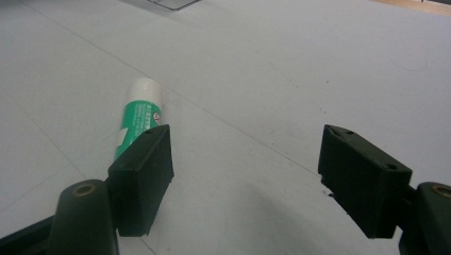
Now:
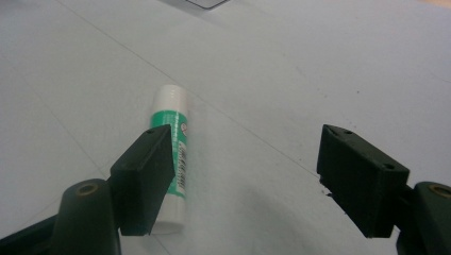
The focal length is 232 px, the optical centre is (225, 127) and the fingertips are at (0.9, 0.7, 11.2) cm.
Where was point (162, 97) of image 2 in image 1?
[134, 89]
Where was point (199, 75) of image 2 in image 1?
[174, 72]
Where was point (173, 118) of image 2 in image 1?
[145, 107]
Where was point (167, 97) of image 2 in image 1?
[140, 89]
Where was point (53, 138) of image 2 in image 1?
[25, 135]
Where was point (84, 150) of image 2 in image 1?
[57, 145]
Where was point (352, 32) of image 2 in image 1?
[322, 30]
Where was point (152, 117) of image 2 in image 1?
[125, 108]
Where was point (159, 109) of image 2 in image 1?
[131, 100]
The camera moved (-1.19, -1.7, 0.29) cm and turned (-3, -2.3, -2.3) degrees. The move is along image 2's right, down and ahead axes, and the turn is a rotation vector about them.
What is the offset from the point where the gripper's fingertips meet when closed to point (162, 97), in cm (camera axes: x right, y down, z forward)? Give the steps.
Same point in image 1: (134, 89)
Lens distortion: small
Without the rotation = (134, 89) rotated by (3, 2.3, 2.3) degrees = (146, 74)
Shift in y = 74 - 97 = -23 px
Pixels from centre = 74 - 127 = -53 px
Depth = (focal length * move down - pixels from centre * move ahead) / shift = (232 * (-1.7) - (-53) * 0.29) / (-23) = (-394.4 - (-15.37)) / (-23) = -379.03 / (-23) = 16.5 cm
Right of the camera = (x - centre x) * depth / focal length = (162 - 225) * 16.5 / 232 = -4.5 cm
Down from the camera = (y - centre y) * depth / focal length = (97 - 127) * 16.5 / 232 = -2.1 cm
From the fingertips = (right, down, depth) - fingertips = (-4.5, -2.1, 16.5) - (0.9, 0.7, 11.2) = (-5.4, -2.8, 5.3) cm
Is that point where the fingertips would close? no
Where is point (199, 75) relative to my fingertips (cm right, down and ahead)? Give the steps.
Same point in image 1: (174, 72)
Lens distortion: small
Without the rotation = (174, 72) rotated by (3, 2.3, 2.3) degrees = (186, 58)
Shift in y = 58 - 75 = -17 px
Pixels from centre = 58 - 127 = -69 px
Depth = (focal length * move down - pixels from centre * move ahead) / shift = (232 * (-1.7) - (-69) * 0.29) / (-17) = (-394.4 - (-20.01)) / (-17) = -374.39 / (-17) = 22.0 cm
Right of the camera = (x - centre x) * depth / focal length = (199 - 225) * 22.0 / 232 = -2.5 cm
Down from the camera = (y - centre y) * depth / focal length = (75 - 127) * 22.0 / 232 = -4.9 cm
From the fingertips = (right, down, depth) - fingertips = (-2.5, -4.9, 22.0) - (0.9, 0.7, 11.2) = (-3.4, -5.6, 10.8) cm
Is that point where the fingertips would close? no
